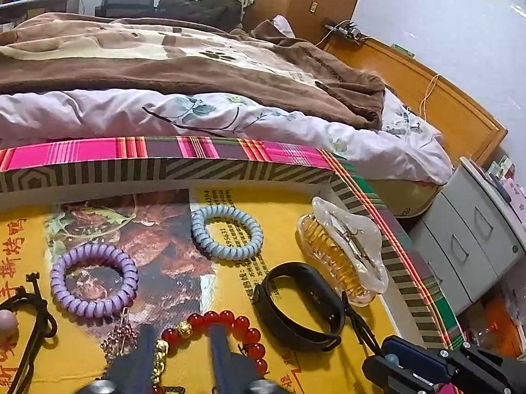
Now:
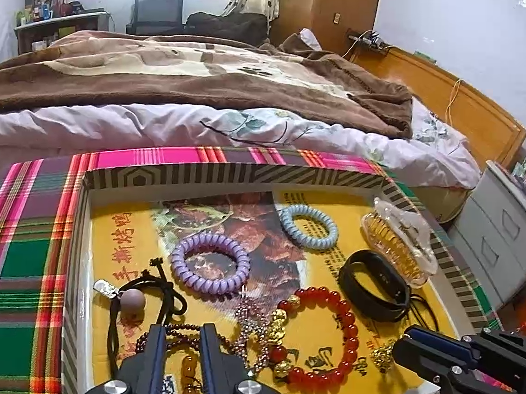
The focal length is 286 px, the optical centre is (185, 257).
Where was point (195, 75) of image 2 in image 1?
[151, 59]
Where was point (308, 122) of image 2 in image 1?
[263, 108]
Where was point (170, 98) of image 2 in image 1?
[116, 82]
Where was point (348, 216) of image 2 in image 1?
[282, 218]
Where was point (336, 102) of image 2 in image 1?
[301, 89]
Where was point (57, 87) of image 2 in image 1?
[4, 74]
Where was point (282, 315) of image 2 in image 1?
[164, 348]
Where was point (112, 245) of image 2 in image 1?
[1, 257]
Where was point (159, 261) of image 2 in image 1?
[35, 276]
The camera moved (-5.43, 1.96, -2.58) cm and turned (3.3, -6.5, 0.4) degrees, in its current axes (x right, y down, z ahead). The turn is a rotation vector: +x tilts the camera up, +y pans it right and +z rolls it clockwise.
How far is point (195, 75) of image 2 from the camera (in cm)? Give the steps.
Same point in image 1: (151, 59)
Lens distortion: too large to triangulate
Depth ~ 72.0 cm
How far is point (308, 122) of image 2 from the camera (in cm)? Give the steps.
Same point in image 1: (263, 108)
Lens distortion: too large to triangulate
Depth ~ 55.7 cm
